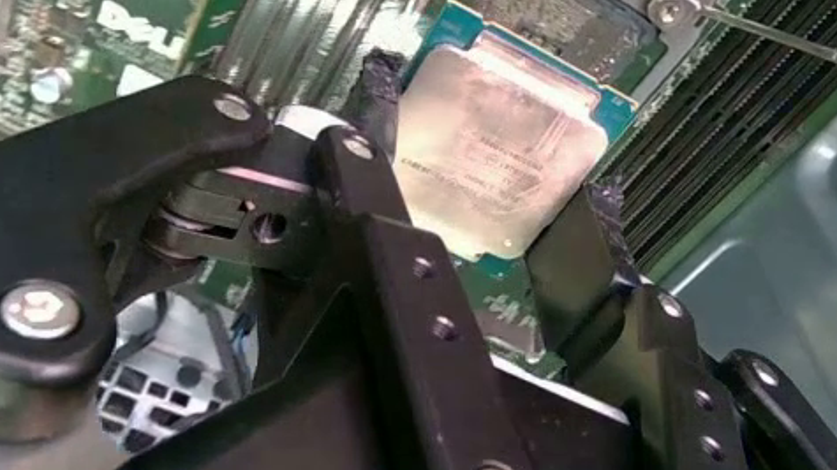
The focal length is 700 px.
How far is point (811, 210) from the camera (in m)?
0.207
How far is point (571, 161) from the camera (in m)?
0.145
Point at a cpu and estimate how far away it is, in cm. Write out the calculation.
Pixel: (513, 132)
Edge pixels: (400, 95), (572, 192)
Size in pixels = sqrt((572 - 400)^2 + (192 - 95)^2) = 197 px
Real size: about 4.2 cm
Depth = focal length * real size / size in pixels = 700 * 4.2 / 197 = 14.9 cm
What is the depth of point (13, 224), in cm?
6.7
